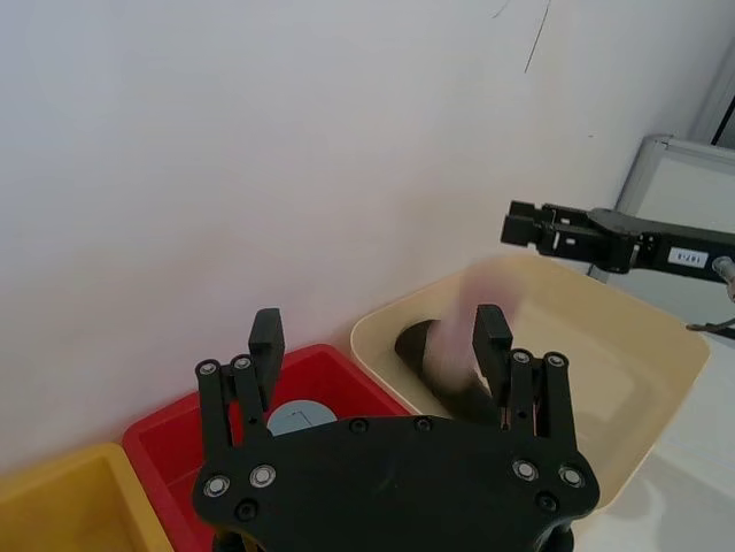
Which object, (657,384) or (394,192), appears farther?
(657,384)

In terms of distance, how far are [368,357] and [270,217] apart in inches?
7.29

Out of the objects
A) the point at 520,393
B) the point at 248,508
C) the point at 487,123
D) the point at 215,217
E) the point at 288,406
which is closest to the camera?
the point at 248,508

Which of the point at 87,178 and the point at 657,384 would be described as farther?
the point at 657,384

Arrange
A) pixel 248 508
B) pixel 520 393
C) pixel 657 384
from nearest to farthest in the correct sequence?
pixel 248 508, pixel 520 393, pixel 657 384

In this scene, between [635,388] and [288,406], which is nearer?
[288,406]

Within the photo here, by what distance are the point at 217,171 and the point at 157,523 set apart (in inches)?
8.35

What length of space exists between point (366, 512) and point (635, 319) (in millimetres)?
554

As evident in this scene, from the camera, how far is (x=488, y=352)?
15.2 cm

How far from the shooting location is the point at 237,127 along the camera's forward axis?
28.4cm

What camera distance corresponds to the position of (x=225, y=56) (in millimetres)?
260

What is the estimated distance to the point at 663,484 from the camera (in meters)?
0.41

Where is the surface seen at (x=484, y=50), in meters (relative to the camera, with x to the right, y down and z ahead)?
(0.102, -0.204, 0.398)

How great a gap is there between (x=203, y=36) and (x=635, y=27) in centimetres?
55.8

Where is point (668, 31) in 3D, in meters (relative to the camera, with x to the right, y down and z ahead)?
(0.423, -0.351, 0.631)

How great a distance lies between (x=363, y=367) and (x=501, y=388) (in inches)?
10.13

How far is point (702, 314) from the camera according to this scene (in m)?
0.75

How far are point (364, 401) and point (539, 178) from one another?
0.38 m

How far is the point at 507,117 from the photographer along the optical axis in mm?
469

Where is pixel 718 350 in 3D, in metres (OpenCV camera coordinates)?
(0.473, 0.093, 0.606)

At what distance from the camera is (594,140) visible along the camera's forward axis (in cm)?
63.1

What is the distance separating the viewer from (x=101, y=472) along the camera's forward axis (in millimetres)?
293

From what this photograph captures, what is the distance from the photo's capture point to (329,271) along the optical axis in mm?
398
